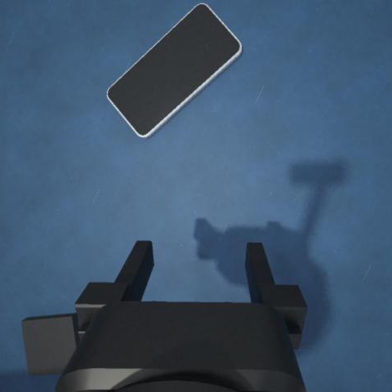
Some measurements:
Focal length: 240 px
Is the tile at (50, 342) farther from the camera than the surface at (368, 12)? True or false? true
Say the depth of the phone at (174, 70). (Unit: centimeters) 28.6 cm
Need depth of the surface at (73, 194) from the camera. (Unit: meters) 0.323 m
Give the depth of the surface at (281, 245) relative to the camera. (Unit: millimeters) 271 mm
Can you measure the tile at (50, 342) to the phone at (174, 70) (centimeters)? 36.7 cm
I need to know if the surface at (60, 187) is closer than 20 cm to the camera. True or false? false
